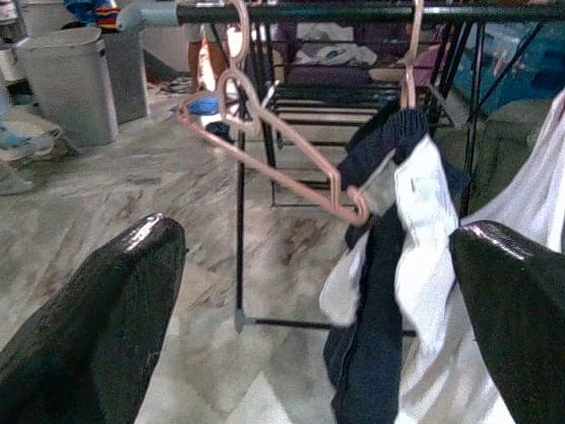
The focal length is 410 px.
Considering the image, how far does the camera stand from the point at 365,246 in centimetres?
42.8

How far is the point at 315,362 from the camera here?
1.00m

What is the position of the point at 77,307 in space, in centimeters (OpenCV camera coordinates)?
(-3.1, 1.5, 6.4)

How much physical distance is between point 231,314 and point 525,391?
3.639 ft

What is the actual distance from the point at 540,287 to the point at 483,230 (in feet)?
0.08

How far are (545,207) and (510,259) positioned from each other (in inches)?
15.50

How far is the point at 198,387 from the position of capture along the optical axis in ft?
3.09

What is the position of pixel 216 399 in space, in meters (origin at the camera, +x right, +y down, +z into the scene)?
(-0.146, 0.416, 0.920)

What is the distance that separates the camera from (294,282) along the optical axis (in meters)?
1.26

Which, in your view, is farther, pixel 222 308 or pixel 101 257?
pixel 222 308

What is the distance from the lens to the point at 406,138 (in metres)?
0.38

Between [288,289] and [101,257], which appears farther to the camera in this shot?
[288,289]

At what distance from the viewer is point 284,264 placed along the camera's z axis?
132.8 cm

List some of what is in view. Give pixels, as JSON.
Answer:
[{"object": "bin", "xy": [66, 78]}, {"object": "empty pink hanger", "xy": [263, 146]}, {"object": "drying rack", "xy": [366, 13]}]

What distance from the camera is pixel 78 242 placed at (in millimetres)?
1435

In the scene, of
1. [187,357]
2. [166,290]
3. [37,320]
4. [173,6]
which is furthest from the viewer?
[187,357]

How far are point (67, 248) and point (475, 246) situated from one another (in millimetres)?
1533

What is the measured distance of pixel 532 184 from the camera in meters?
0.42
